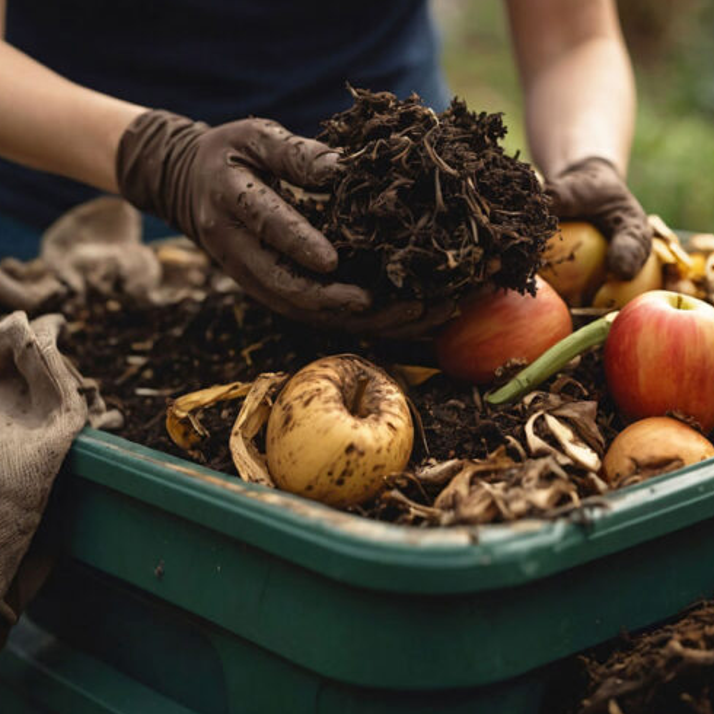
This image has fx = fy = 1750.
(1) Estimate the mulch pile @ (x=429, y=201)'s real width, not how big it looks in the image. Report lengths in centimetres. Reply in plain English.
Solution: From the image, the width of the mulch pile @ (x=429, y=201) is estimated at 13.4 cm.
(2) Ignore everything else; how wide is the brown gardening glove @ (x=251, y=214) in centimetres? Reply in plain English.
Solution: A grasp on the brown gardening glove @ (x=251, y=214) requires a jaw opening of about 8.6 cm.
(3) How much jaw opening does the brown spotted fruit @ (x=340, y=432) require in centimetres? Reply in plain English.
Solution: The physical width of the brown spotted fruit @ (x=340, y=432) comes out to 7.9 cm.
(4) What's the depth to the mulch pile @ (x=429, y=201) in centimetres? Reply in plain English.
Solution: The camera sees the mulch pile @ (x=429, y=201) at a depth of 93.5 cm.
(5) If I drew a straight line from the red apple @ (x=672, y=359) to the brown gardening glove @ (x=251, y=214), how long would it be in centimetres? Reply in plain English.
Solution: Straight-line distance, the red apple @ (x=672, y=359) to the brown gardening glove @ (x=251, y=214): 24.5 cm.
